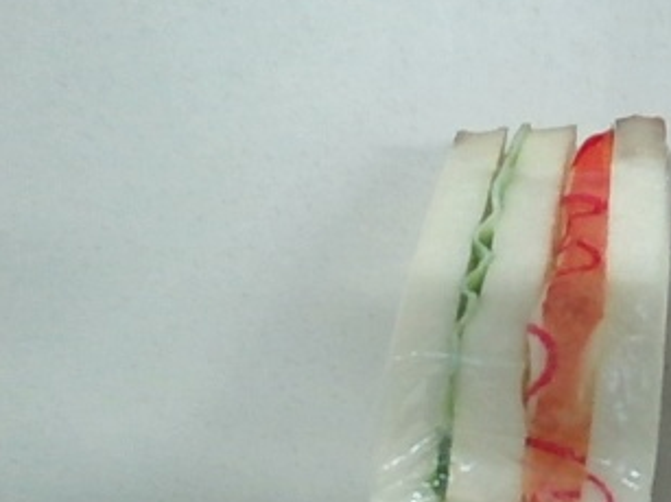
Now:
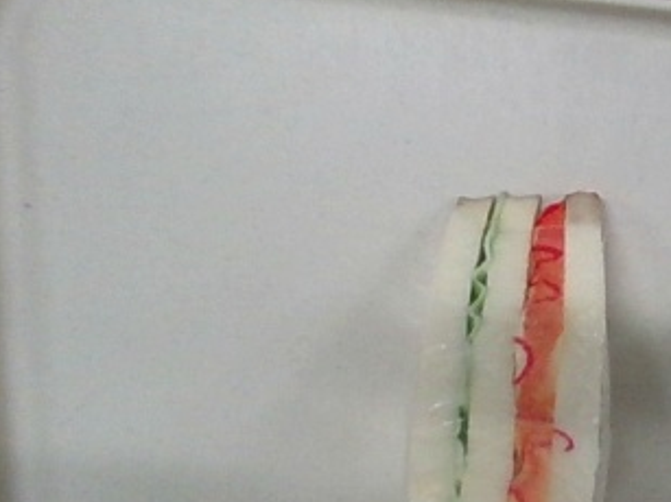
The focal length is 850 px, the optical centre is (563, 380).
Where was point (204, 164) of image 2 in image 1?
[160, 144]
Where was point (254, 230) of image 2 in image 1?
[225, 225]
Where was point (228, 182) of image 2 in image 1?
[191, 165]
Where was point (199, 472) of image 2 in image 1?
out of view
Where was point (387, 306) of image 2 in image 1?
[392, 318]
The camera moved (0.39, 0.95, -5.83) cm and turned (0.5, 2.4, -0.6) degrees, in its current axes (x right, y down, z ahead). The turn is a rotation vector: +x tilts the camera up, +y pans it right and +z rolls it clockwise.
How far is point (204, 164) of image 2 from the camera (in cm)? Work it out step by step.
In image 1: (160, 144)
Lens distortion: small
Without the rotation = (160, 144) rotated by (-0.5, -2.4, 0.6) degrees = (119, 143)
Parallax in x = 119 − 204 = -85 px
Pixels from centre = 119 − 563 = -444 px
Depth = (focal length × move right − pixels from centre × move ahead) / parallax = (850 × 0.39 − (-444) × (-5.83)) / (-85) = (331.5 − 2588.52) / (-85) = -2257.02 / (-85) = 26.6 cm
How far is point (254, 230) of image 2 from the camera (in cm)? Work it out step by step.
In image 1: (225, 225)
Lens distortion: small
Without the rotation = (225, 225) rotated by (-0.5, -2.4, 0.6) degrees = (185, 226)
Parallax in x = 185 − 254 = -69 px
Pixels from centre = 185 − 563 = -378 px
Depth = (focal length × move right − pixels from centre × move ahead) / parallax = (850 × 0.39 − (-378) × (-5.83)) / (-69) = (331.5 − 2203.74) / (-69) = -1872.24 / (-69) = 27.1 cm
